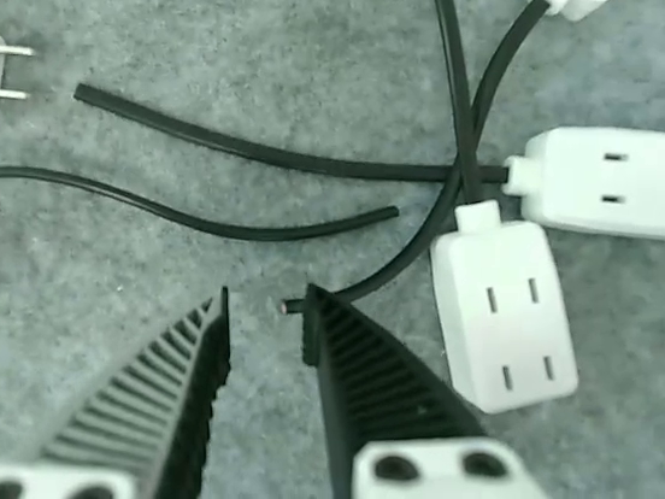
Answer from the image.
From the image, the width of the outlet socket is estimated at 0.033 meters.
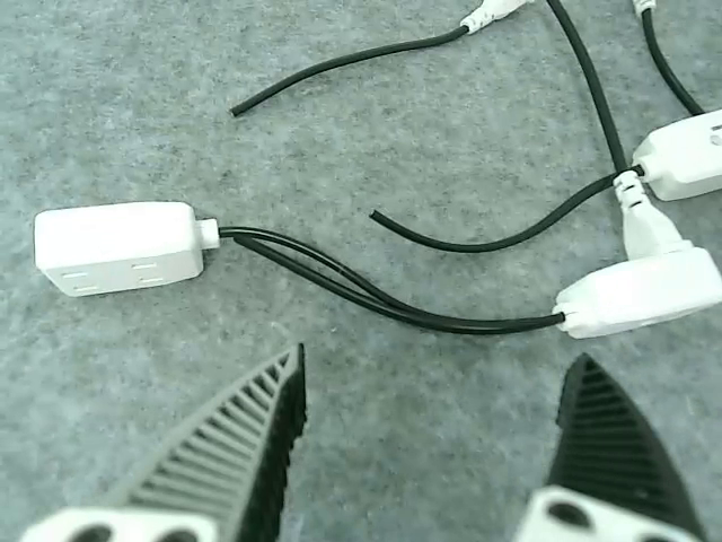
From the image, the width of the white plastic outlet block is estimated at 0.032 meters.
